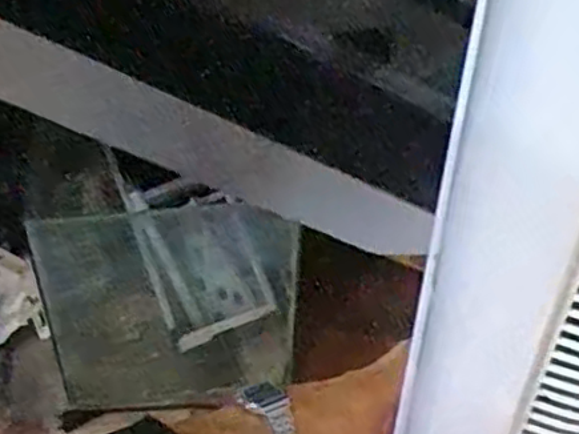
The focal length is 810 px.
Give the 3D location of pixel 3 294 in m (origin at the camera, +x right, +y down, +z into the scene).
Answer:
(-0.412, 0.112, 1.151)

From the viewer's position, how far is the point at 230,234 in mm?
962

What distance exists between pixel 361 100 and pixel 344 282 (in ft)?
1.15

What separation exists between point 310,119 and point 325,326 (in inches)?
16.63

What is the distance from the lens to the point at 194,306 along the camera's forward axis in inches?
44.16

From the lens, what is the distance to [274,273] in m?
1.04

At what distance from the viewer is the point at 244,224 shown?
944 millimetres

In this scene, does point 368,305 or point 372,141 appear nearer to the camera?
point 372,141

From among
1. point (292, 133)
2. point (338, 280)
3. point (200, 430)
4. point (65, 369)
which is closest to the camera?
point (200, 430)

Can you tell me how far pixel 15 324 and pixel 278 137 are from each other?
55.2cm

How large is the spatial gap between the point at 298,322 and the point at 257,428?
512 mm

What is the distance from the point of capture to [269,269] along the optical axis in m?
1.03

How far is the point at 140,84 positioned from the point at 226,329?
44.6 centimetres

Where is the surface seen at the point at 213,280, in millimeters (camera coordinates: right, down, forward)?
(-100, 83, 1065)

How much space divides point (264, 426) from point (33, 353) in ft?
2.17

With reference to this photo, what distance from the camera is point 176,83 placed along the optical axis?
0.68m

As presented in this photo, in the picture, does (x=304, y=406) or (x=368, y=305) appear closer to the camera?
(x=304, y=406)

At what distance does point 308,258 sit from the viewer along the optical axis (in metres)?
0.98

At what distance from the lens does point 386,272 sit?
1.03 m

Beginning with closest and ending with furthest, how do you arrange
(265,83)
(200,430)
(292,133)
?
(200,430) < (265,83) < (292,133)

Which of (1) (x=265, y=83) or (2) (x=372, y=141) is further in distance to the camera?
(2) (x=372, y=141)

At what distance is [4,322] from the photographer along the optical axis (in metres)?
1.12

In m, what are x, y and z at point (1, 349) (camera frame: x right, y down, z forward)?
(-0.405, 0.187, 1.124)
